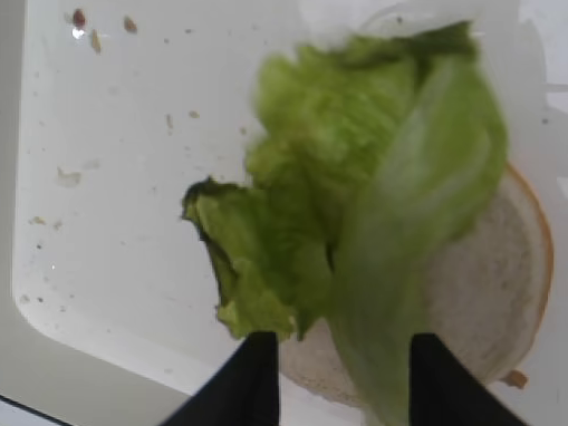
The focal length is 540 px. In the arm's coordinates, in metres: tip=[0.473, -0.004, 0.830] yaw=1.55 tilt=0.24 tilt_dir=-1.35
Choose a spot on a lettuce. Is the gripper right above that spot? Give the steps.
Lettuce: at (378, 160)
Going straight down, the gripper lands at: (384, 262)
Gap right in the image ~ 0.001 m
Gap up in the image ~ 0.041 m
Image right, in the arm's axes = (cos(yaw), sin(yaw)) = (cos(1.55), sin(1.55)) = (0.021, 1.000)
Image up, in the arm's axes = (-sin(yaw), cos(yaw)) = (-1.000, 0.021)
Move = gap right * image right + gap up * image up = 0.001 * (0.021, 1.000) + 0.041 * (-1.000, 0.021) = (-0.041, 0.002) m
Goal = tip + move = (0.473, -0.004) + (-0.041, 0.002) = (0.432, -0.002) m
Distance to move = sqrt((-0.041)**2 + 0.002**2) = 0.041 m
Lined up (within 0.02 m)? 0.041 >= 0.02, so no
